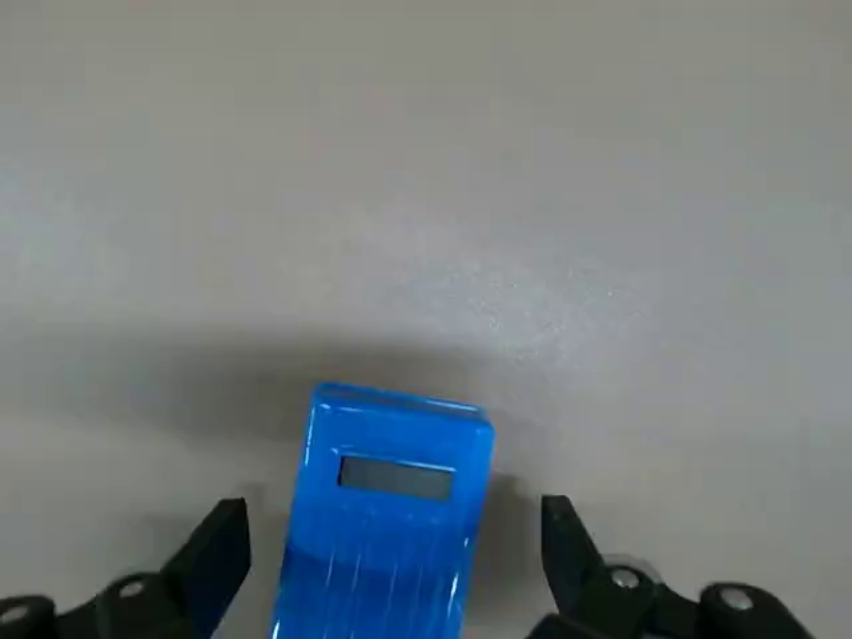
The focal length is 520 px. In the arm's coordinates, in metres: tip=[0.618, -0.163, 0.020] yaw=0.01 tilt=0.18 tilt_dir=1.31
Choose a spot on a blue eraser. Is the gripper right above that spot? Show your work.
Blue eraser: at (386, 501)
Going straight down, the gripper lands at: (399, 502)
Gap right in the image ≈ -0.003 m
Gap up in the image ≈ 0.005 m
Image right, in the arm's axes = (cos(yaw), sin(yaw)) = (cos(0.01), sin(0.01)) = (1.000, 0.010)
Image up, in the arm's axes = (-sin(yaw), cos(yaw)) = (-0.010, 1.000)
Move = gap right · image right + gap up · image up = -0.003 · (1.000, 0.010) + 0.005 · (-0.010, 1.000) = (-0.003, 0.005) m
New position = tip + move = (0.618, -0.163) + (-0.003, 0.005) = (0.615, -0.158) m
Length of the move = √((-0.003)² + 0.005²) = 0.006 m
Lined up (within 0.02 m)? 0.006 < 0.02, so yes
